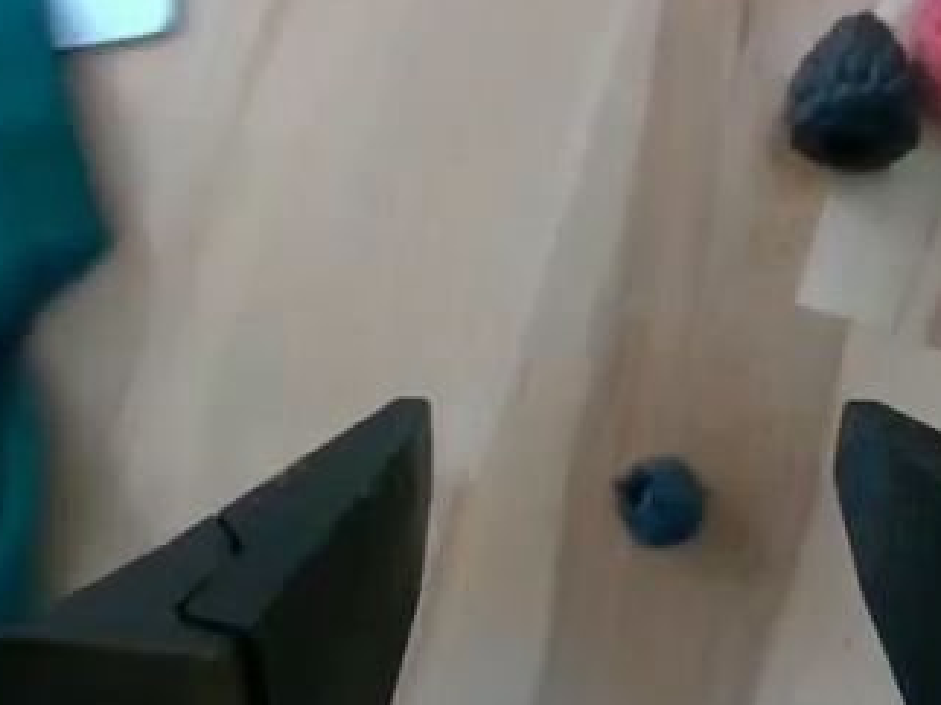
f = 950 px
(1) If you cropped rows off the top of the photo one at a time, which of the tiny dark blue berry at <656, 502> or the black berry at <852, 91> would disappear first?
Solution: The black berry.
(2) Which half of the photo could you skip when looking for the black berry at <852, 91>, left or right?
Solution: Left.
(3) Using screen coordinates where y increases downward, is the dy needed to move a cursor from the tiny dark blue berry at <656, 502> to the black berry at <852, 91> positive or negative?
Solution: Negative.
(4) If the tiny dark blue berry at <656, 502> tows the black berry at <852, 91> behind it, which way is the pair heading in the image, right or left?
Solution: Left.
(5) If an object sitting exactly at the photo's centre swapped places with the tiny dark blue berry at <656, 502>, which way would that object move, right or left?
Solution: Right.
